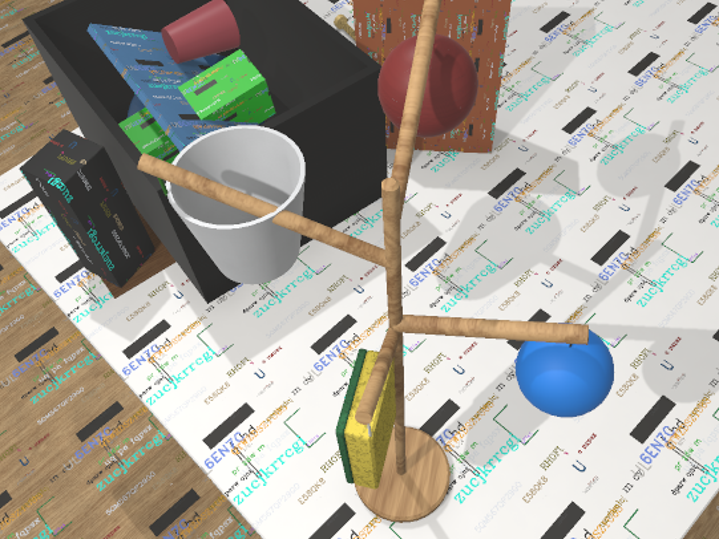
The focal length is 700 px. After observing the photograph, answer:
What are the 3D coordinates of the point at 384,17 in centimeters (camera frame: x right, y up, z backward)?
(3.1, 31.0, -86.9)

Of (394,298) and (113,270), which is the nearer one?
(394,298)

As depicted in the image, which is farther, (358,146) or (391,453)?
(358,146)

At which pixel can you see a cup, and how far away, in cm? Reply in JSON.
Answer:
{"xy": [255, 174], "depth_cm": 49.2}

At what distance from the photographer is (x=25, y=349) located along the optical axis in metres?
1.750

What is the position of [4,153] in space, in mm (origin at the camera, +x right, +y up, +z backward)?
(-1120, 367, -2180)

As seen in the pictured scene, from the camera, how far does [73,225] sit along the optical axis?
838 millimetres

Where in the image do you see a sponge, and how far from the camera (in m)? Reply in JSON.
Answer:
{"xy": [355, 436], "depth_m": 0.462}

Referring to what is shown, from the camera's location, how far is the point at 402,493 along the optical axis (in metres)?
0.734

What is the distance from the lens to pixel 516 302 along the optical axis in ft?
2.887

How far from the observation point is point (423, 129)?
1.507 feet

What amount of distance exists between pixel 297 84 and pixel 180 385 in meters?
0.474

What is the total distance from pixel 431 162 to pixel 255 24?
0.332 meters

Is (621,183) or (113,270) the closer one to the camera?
(113,270)

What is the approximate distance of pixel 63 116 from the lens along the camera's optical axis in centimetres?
226.5

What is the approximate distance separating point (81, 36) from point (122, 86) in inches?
4.18

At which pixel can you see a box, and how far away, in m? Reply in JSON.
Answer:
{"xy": [89, 206], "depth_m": 0.820}

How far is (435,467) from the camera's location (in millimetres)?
747

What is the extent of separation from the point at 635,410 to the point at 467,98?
49.3 centimetres

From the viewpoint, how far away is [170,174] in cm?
41.3

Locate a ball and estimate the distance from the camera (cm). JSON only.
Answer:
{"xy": [441, 86], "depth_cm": 43.9}
